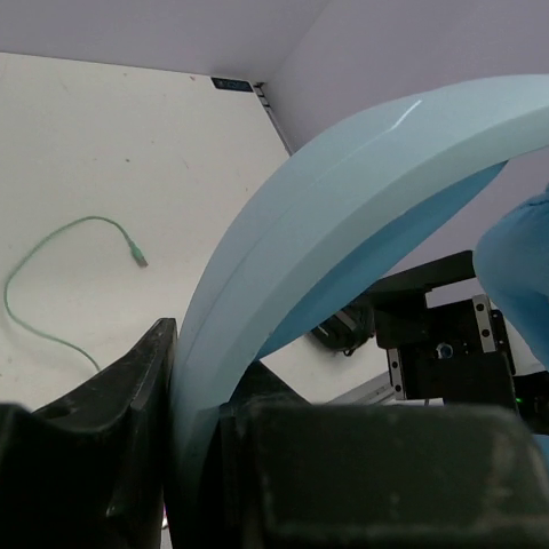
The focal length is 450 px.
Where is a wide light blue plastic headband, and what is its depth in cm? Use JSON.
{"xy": [376, 183], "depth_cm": 7.1}
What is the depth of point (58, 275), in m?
0.594
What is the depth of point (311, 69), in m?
0.977
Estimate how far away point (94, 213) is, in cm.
66.3
